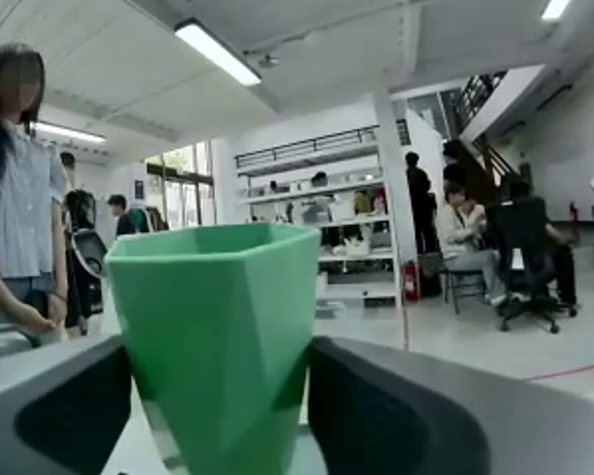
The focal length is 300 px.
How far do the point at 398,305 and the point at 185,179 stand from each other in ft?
12.395

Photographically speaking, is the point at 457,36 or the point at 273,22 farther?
the point at 457,36

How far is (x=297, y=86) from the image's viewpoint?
3.806 metres

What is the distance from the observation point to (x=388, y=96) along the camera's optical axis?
369.6 centimetres

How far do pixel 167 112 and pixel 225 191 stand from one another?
1631mm

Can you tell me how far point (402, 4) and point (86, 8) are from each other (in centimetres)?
269.8

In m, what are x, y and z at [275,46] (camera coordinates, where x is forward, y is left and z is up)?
(2.651, 0.132, 1.885)

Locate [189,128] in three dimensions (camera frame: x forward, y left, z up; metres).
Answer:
(4.449, 1.700, 1.783)

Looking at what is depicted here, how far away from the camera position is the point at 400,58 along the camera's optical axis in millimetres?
3440

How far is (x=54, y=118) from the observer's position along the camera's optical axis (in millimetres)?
2917

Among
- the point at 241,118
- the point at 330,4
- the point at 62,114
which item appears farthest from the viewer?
the point at 241,118

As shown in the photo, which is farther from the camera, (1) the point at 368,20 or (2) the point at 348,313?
(2) the point at 348,313

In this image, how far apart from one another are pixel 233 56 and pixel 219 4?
1.505 feet

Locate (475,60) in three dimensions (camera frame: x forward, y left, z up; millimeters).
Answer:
(3410, -2432, 2118)

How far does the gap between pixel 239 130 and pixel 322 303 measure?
284.1cm

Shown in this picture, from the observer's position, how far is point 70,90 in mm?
2593

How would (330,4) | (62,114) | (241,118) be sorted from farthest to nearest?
(241,118) → (62,114) → (330,4)

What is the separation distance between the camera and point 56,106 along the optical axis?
102.92 inches

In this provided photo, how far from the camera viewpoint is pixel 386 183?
11.563ft

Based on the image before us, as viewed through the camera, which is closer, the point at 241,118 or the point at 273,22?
the point at 273,22

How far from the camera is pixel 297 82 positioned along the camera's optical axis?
12.150ft

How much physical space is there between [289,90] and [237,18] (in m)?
1.740

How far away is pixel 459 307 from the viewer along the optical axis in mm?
3248
